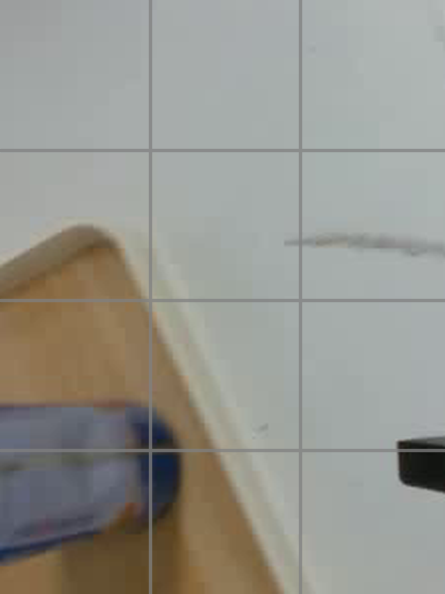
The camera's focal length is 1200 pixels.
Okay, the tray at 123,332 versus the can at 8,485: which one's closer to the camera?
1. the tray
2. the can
2
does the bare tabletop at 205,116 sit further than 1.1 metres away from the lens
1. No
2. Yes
1
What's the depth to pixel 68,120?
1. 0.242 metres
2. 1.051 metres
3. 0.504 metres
3
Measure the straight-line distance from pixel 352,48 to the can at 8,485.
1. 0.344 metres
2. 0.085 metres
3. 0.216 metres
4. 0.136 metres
3
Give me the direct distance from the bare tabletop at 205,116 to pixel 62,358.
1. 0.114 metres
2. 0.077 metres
1
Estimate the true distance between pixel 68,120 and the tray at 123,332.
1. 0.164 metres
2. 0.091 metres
2
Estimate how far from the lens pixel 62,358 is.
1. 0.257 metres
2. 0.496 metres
2
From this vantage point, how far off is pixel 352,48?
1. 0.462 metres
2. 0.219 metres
1
